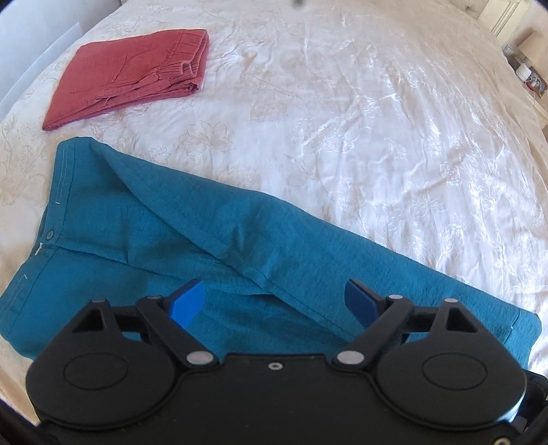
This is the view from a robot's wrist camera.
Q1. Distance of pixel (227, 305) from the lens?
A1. About 0.253 meters

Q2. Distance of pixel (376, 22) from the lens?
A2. About 0.573 meters

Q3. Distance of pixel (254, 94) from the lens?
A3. About 0.373 meters

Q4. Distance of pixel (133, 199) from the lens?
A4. About 0.273 meters

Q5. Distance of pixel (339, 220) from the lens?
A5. About 0.322 meters

